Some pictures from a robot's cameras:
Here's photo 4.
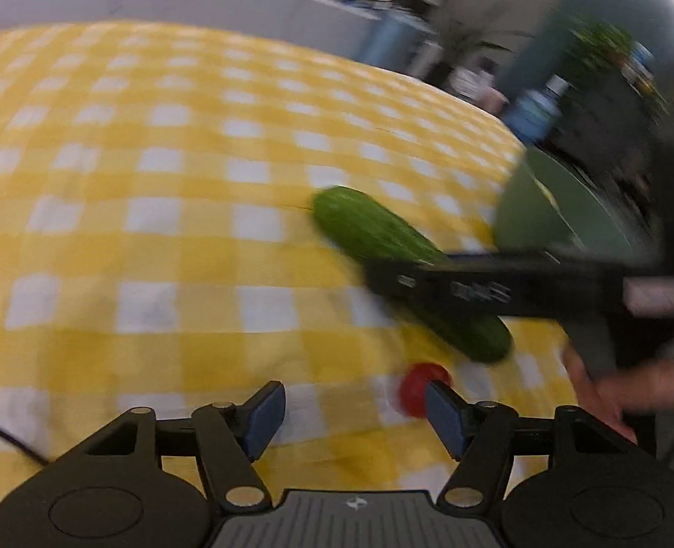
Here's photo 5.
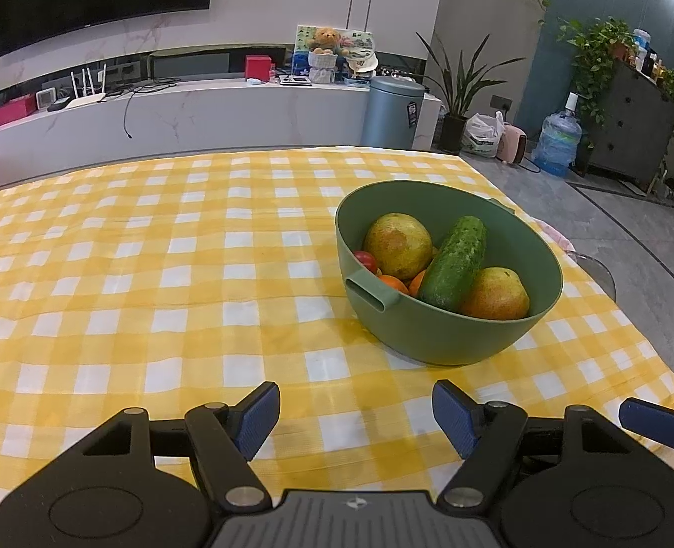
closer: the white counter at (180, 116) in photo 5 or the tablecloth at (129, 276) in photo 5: The tablecloth.
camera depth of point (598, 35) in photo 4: 66 inches.
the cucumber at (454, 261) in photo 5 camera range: 10 inches.
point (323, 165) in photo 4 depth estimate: 11 inches.
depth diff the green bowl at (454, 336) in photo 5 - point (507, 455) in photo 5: 6 inches.
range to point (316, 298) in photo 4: 8 inches.
